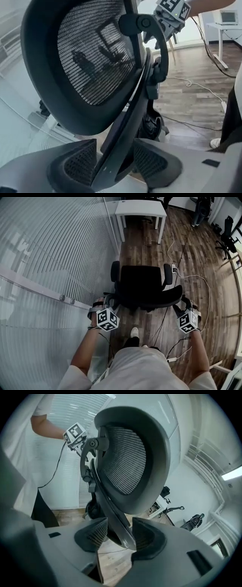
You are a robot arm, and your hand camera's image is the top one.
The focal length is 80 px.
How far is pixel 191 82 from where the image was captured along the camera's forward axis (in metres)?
1.22

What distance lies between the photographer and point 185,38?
1.93 m

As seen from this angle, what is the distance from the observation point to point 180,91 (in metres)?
1.24

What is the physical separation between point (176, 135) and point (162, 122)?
813mm

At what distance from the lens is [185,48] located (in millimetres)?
1919

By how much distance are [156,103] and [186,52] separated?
1.77 meters

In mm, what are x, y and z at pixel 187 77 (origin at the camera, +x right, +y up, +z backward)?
(1252, 364, -1323)

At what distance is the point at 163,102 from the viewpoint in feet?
4.20

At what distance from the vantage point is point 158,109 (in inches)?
49.21

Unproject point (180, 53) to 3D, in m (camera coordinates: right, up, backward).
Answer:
(1.619, 1.175, -1.886)

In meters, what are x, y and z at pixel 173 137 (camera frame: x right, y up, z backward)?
(0.649, -0.503, -0.872)

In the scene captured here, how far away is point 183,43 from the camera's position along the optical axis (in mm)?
1941

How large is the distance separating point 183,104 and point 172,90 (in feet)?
1.13

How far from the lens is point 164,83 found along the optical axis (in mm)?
1530

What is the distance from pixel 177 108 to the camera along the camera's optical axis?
1092 millimetres
